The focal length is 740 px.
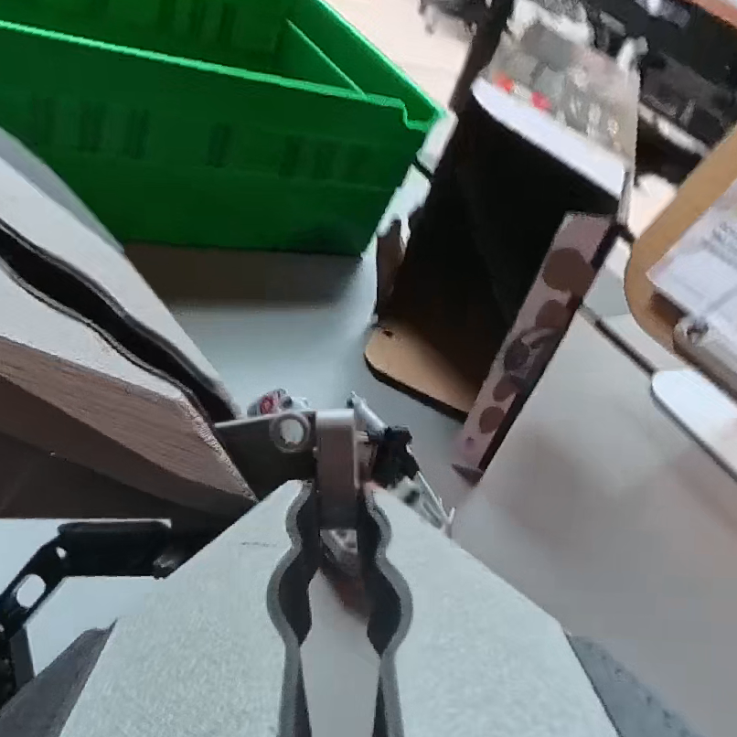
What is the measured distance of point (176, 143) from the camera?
430 millimetres

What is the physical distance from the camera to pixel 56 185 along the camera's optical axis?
0.188 metres

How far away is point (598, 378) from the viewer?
55.4 cm

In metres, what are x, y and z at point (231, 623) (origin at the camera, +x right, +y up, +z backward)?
(-0.018, -0.034, -0.090)

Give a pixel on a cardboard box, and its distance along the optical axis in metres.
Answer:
[500,255], 0.462 metres

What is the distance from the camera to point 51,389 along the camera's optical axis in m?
0.129

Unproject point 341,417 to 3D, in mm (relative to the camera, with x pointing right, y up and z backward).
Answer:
(-6, -11, -140)

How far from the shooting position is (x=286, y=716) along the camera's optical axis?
2.95 inches

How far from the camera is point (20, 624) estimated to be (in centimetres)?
14.4

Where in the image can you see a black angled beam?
[35, 597]

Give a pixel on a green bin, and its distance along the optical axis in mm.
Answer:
[130,103], 404 mm

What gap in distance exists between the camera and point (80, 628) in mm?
241

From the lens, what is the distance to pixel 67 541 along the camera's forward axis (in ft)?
0.467
